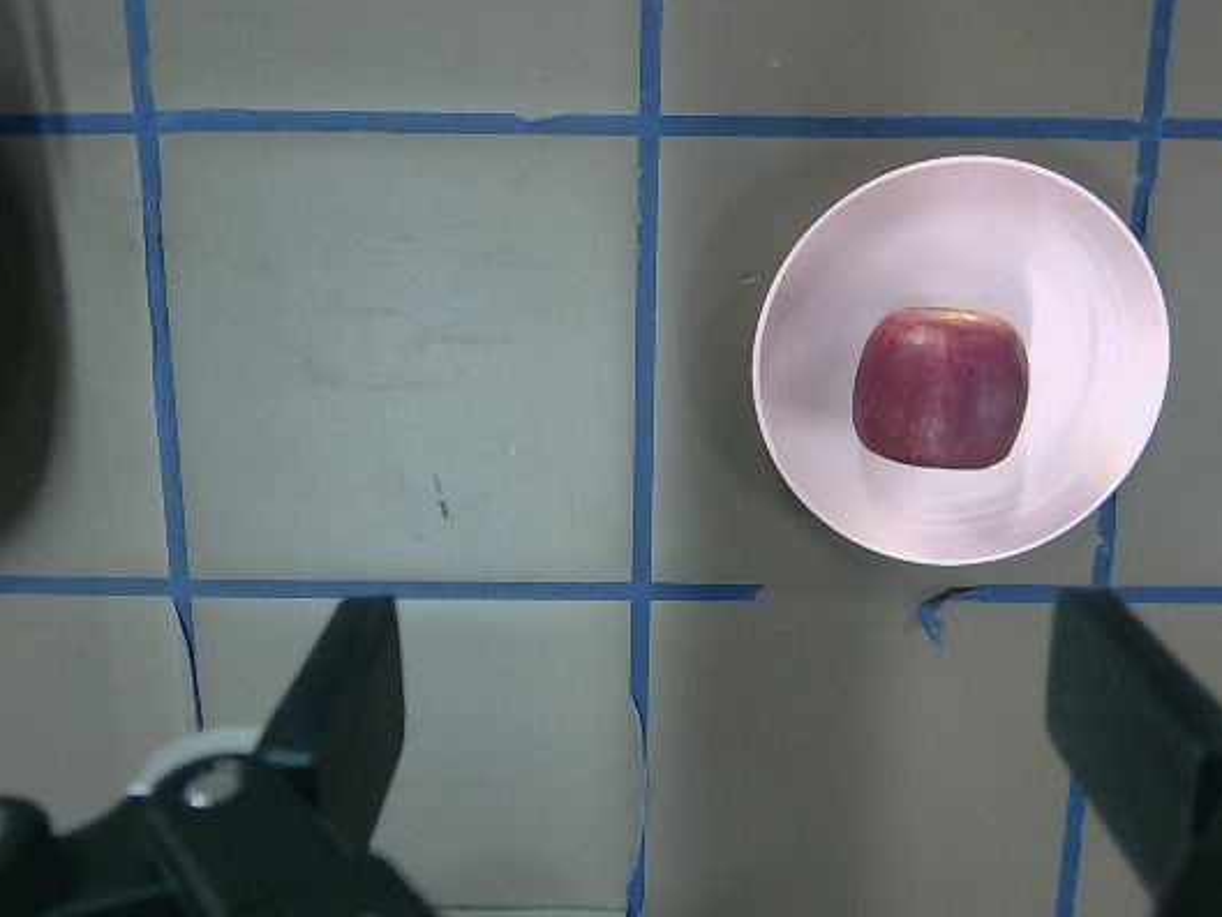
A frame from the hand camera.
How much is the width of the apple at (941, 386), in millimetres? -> 73 millimetres.
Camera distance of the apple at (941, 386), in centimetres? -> 45.8 centimetres.
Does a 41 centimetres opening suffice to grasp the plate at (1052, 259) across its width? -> Yep.
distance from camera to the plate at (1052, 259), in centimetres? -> 50.9 centimetres.
